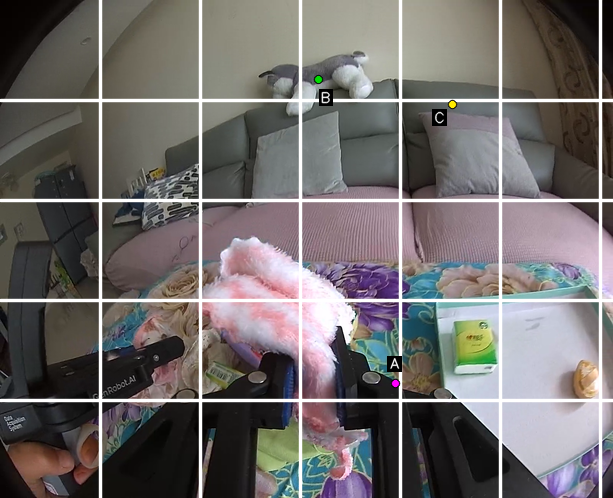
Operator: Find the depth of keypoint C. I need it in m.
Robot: 0.668 m
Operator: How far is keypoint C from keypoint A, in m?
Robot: 1.106 m
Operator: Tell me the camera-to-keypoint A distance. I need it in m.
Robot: 0.072 m
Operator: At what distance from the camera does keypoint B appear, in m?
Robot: 0.851 m
